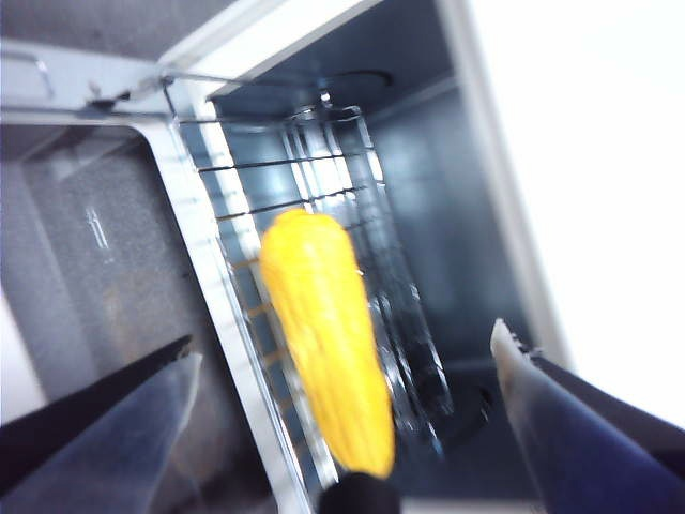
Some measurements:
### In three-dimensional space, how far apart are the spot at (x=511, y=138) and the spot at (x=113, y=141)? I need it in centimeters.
Roughly 21 centimeters.

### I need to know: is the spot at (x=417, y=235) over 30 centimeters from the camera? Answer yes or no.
Yes

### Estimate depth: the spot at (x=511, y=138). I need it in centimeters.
19 centimeters, roughly.

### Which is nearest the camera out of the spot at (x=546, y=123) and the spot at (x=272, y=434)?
The spot at (x=546, y=123) sits closer.

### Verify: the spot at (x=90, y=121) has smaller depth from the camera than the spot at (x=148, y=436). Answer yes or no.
No

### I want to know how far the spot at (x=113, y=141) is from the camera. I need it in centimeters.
Approximately 27 centimeters.

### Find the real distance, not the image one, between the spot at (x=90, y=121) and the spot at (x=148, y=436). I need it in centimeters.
approx 20 centimeters

